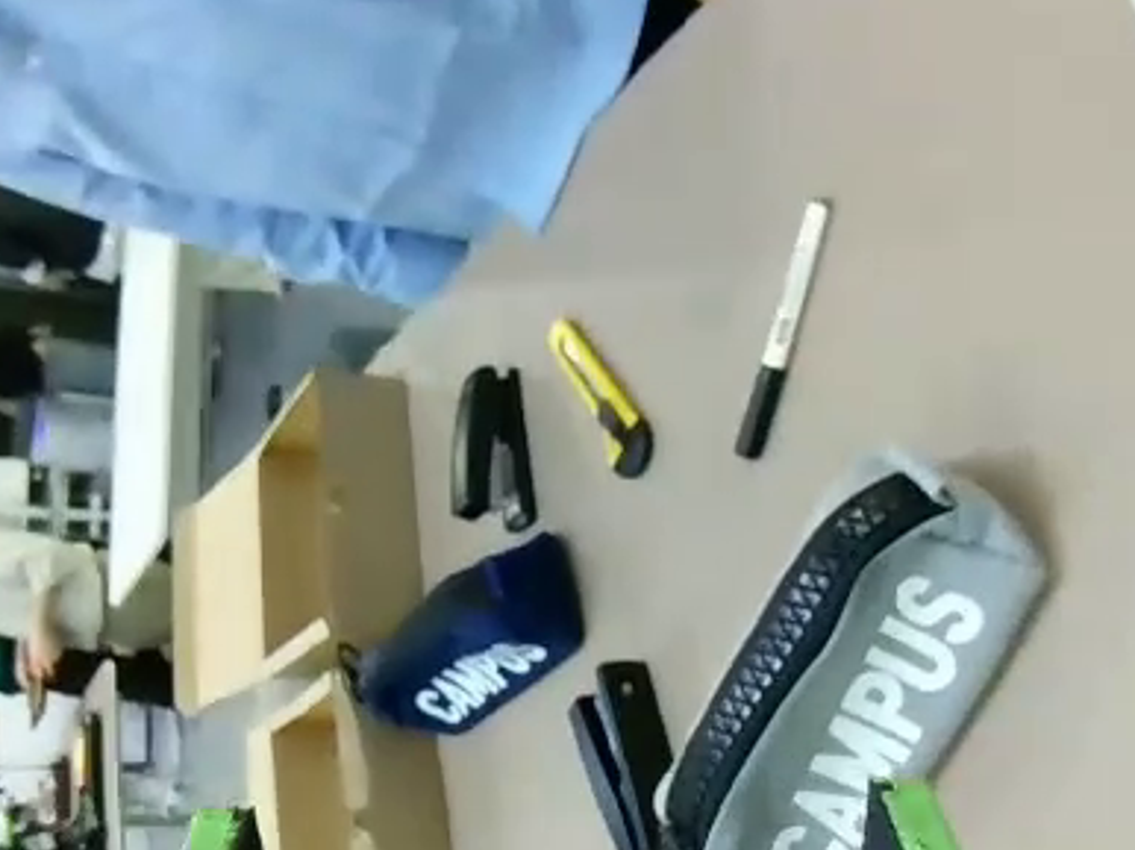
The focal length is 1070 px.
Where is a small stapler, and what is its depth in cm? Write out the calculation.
Location: (492, 480)
Edge pixels: (495, 372), (495, 510)
Size in the image = 510 - 372 = 138 px
Physical size ≈ 9.9 cm
Depth = focal length * physical size / size in the image = 1070 * 9.9 / 138 = 76.8 cm
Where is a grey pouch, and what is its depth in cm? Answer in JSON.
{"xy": [892, 622], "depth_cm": 40.6}
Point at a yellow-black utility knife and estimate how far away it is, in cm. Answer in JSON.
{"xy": [630, 436], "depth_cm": 63.4}
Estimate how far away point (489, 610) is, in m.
0.66
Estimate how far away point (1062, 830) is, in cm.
37.2
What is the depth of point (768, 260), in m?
0.54
